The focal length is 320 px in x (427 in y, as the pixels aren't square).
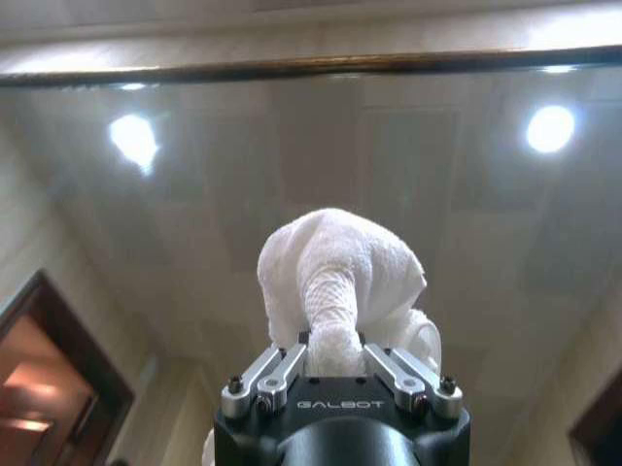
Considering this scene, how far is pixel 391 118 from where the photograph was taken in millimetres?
927

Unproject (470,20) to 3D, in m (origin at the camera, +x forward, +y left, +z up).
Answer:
(0.709, -0.349, 0.367)

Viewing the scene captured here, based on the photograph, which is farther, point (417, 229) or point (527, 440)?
point (527, 440)

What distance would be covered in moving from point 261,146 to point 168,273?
723 millimetres

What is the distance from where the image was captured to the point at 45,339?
55.85 inches

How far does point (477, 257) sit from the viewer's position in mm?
1144

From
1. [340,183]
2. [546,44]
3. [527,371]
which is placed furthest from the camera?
[527,371]

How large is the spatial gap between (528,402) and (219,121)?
1719 millimetres

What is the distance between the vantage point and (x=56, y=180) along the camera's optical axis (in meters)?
1.240

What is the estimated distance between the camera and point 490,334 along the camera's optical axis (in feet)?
4.406

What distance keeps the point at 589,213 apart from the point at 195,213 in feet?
4.428

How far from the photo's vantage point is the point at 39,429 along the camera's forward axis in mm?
1566

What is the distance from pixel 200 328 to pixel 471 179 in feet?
4.405

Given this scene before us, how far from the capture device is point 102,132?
1096 millimetres

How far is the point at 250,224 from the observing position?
1.213 meters

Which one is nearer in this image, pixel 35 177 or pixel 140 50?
pixel 140 50

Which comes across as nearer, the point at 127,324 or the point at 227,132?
the point at 227,132

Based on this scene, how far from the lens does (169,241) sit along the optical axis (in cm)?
132.5

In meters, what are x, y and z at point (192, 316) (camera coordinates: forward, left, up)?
(1.576, 0.614, -0.292)

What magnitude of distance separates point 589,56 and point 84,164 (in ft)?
4.865

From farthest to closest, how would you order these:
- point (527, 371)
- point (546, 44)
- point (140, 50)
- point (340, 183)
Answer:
point (527, 371)
point (340, 183)
point (140, 50)
point (546, 44)

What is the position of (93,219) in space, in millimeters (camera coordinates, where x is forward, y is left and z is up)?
(1324, 939, 58)

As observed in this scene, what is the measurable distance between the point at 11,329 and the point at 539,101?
5.958 ft
